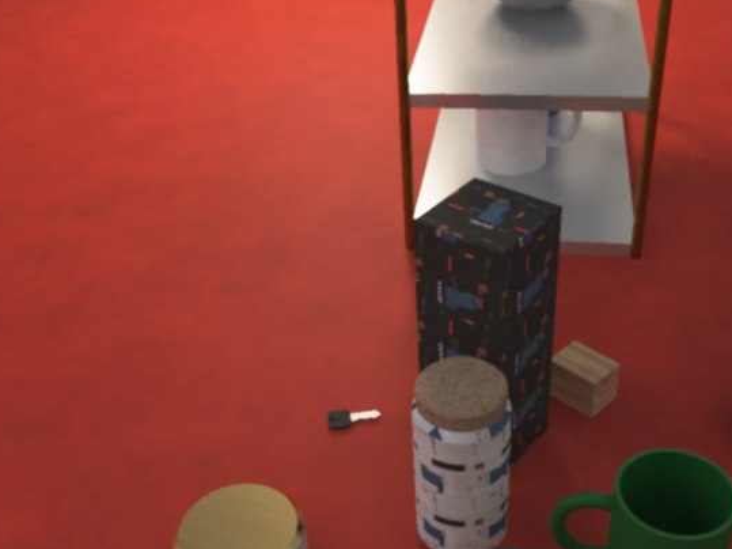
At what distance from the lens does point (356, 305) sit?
34.40 inches

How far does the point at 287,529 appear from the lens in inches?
24.29

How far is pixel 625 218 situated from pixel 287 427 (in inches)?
16.27

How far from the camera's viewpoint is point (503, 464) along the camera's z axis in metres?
0.591

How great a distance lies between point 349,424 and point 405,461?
0.057m

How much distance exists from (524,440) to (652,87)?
0.329 meters

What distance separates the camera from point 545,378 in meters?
0.687

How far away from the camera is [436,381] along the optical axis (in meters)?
0.582

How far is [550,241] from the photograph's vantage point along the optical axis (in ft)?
2.025

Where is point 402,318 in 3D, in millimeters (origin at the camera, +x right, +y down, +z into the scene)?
(33, 39, 852)

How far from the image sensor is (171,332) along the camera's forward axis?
858 mm

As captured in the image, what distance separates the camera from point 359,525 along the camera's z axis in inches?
26.00

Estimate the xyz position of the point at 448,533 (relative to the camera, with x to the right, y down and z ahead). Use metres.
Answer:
(0.054, 0.167, 0.612)

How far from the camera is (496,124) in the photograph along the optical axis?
100.0cm

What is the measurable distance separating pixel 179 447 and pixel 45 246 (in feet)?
1.161

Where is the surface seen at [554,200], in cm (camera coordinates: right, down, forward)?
(19.4, -7.6, 97.8)

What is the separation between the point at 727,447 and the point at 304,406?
325 millimetres
